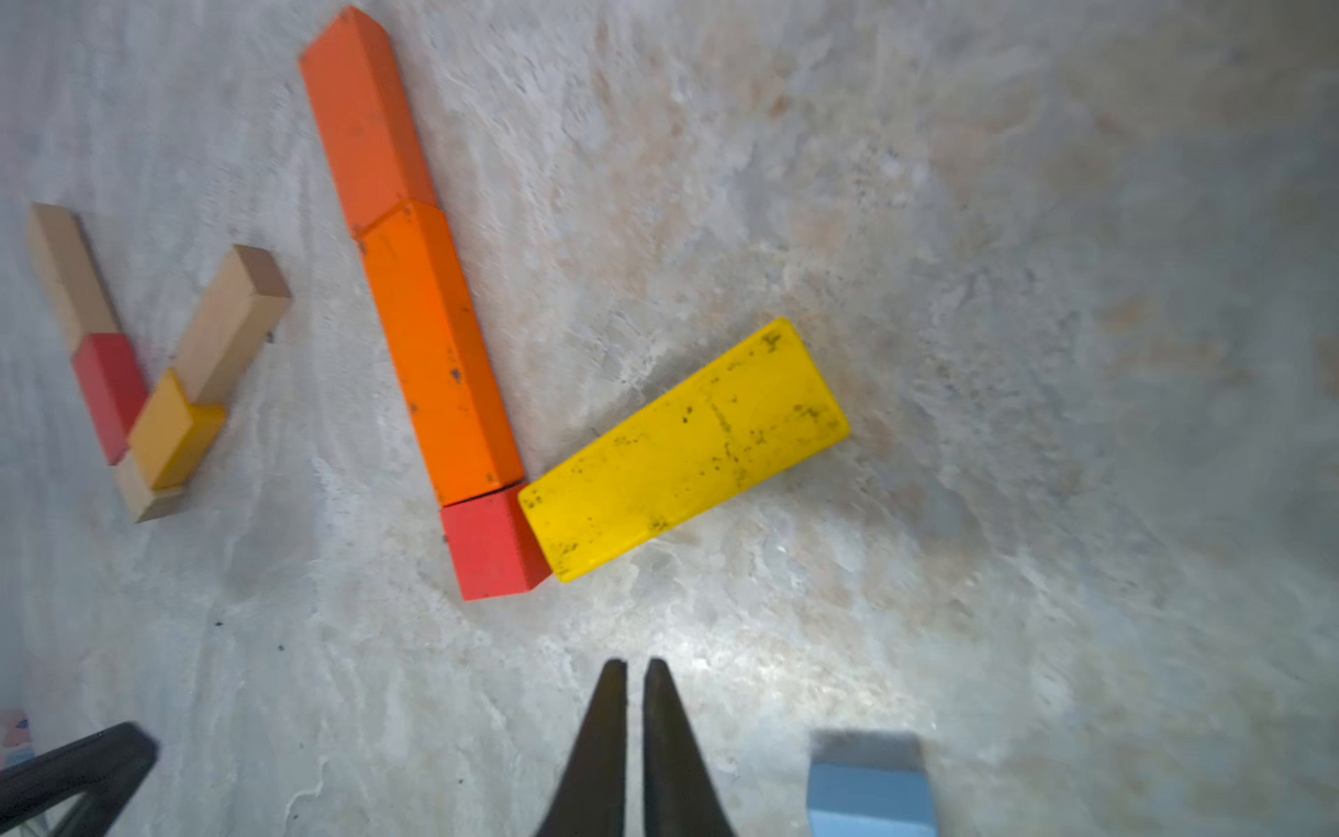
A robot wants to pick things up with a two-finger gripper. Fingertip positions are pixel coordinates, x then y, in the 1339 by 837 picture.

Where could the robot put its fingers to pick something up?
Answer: [[627, 375], [720, 547]]

